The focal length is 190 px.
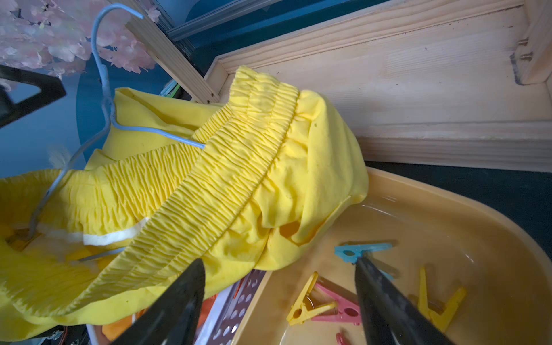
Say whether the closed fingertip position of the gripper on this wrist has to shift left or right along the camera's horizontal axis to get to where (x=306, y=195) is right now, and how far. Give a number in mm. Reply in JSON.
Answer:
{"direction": "right", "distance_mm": 19}

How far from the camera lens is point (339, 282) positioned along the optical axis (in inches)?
8.05

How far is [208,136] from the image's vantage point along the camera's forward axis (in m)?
0.177

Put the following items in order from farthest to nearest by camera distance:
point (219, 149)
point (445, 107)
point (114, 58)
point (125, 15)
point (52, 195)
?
point (114, 58), point (125, 15), point (445, 107), point (52, 195), point (219, 149)

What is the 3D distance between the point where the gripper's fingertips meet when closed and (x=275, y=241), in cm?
5.0

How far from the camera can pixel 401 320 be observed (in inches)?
2.56

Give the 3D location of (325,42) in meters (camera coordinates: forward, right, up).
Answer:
(0.373, 0.095, 0.214)

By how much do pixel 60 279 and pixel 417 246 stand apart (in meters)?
0.309

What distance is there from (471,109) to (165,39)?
19.73 inches

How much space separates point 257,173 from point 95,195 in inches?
5.91

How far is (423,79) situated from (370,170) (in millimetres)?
181

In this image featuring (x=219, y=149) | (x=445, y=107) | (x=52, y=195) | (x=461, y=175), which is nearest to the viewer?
(x=219, y=149)

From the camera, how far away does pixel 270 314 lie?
19.5 centimetres

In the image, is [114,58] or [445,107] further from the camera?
[114,58]

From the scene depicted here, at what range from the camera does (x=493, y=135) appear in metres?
0.171

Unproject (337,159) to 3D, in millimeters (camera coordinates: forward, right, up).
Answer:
(133, 42, 2)

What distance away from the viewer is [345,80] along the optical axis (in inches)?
13.08

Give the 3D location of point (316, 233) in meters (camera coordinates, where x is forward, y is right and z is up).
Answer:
(0.138, 0.029, -0.048)

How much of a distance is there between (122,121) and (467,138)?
1.068ft

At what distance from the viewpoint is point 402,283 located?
18.2 cm

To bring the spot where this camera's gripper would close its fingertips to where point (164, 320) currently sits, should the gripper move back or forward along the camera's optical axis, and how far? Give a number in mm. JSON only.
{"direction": "back", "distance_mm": 26}

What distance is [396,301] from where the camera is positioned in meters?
0.070

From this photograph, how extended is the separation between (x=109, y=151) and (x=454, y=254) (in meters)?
0.333

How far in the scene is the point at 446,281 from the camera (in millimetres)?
170

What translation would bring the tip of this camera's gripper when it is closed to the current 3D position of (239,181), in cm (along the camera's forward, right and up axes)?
(3.9, -2.7, 3.8)

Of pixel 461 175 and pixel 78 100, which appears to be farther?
pixel 78 100

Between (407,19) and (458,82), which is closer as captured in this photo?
(458,82)
